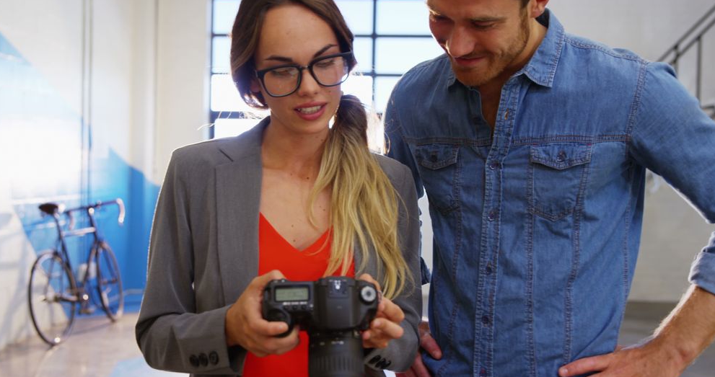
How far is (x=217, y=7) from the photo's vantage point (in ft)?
26.5

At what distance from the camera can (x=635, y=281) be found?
7852 mm

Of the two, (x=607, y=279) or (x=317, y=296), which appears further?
(x=607, y=279)

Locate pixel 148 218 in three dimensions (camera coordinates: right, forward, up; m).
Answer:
(-2.20, 7.40, -0.32)

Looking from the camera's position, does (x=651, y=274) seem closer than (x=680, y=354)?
No

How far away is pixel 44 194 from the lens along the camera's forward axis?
5.52 m

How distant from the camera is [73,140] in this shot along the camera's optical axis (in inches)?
237

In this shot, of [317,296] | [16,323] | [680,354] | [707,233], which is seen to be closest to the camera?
[317,296]

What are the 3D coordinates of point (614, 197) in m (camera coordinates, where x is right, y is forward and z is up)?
(0.50, 1.38, -0.02)

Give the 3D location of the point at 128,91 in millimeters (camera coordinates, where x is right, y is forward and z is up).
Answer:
(-2363, 7267, 1006)

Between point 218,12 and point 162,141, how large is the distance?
166cm

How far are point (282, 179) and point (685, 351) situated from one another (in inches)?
32.7

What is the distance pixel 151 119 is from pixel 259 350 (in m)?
6.77

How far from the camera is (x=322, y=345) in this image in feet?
3.53

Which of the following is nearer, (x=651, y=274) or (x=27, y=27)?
(x=27, y=27)

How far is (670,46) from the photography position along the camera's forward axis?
786cm

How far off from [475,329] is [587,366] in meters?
0.22

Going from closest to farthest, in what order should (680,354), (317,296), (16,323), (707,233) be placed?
(317,296)
(680,354)
(16,323)
(707,233)

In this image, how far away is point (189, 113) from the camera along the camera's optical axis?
7671 mm

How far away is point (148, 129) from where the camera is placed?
7.38 meters

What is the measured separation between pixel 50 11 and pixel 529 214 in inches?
208

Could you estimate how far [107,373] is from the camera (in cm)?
445

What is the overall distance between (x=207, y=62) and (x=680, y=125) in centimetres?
696
